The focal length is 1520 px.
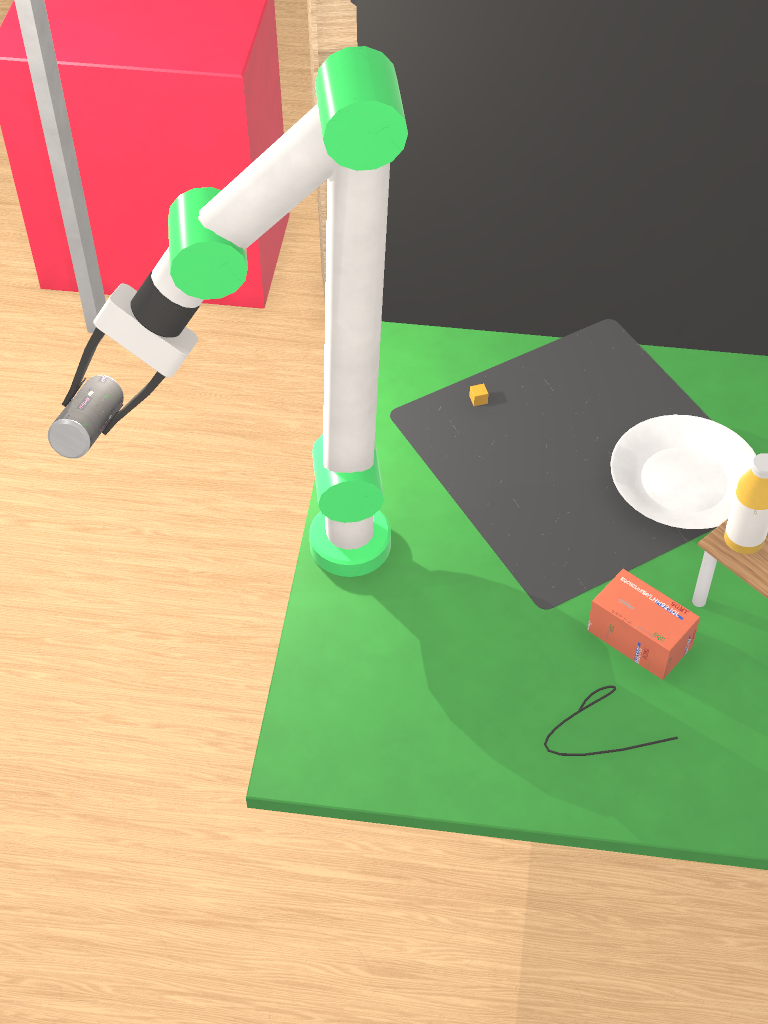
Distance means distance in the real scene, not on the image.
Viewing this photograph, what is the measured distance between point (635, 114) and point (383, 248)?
2.548 feet

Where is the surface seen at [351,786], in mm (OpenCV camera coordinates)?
(-41, 343, 1897)

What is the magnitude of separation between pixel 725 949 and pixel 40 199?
2.070m

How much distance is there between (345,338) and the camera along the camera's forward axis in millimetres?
1779

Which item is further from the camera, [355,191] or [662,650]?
[662,650]

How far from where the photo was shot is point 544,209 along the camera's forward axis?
2467mm

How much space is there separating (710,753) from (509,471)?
524 millimetres

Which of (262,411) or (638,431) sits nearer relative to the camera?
(638,431)

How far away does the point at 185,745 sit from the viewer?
107.83 inches

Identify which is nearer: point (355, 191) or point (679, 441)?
point (355, 191)

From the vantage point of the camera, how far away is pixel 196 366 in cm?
334.3

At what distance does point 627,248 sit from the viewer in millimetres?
2506

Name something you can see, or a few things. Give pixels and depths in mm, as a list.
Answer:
- cube (478, 395): 2286 mm
- plate (681, 470): 2213 mm

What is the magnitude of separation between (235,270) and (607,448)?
757 millimetres

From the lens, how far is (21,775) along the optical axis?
106.42 inches

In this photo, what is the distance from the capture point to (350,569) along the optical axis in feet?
6.841

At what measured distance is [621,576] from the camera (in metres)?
2.014

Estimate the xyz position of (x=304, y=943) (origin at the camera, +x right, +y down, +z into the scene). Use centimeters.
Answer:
(-13.1, 71.1, 250.1)
